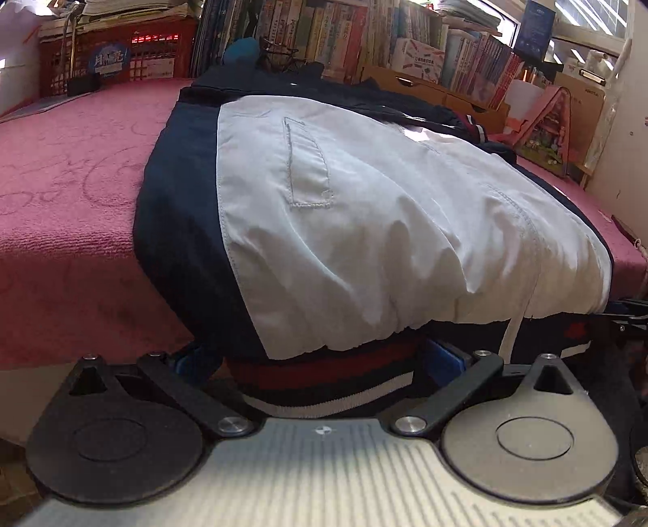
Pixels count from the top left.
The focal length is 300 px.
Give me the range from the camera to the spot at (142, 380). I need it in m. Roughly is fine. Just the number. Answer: 0.08
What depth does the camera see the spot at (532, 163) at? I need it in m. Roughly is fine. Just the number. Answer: 0.61
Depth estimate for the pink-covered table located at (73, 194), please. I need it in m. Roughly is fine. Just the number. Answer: 0.12
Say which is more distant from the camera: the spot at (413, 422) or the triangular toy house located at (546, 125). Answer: triangular toy house located at (546, 125)
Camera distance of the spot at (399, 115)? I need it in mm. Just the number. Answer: 335
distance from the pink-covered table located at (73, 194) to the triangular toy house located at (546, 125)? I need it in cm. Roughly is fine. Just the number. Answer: 92
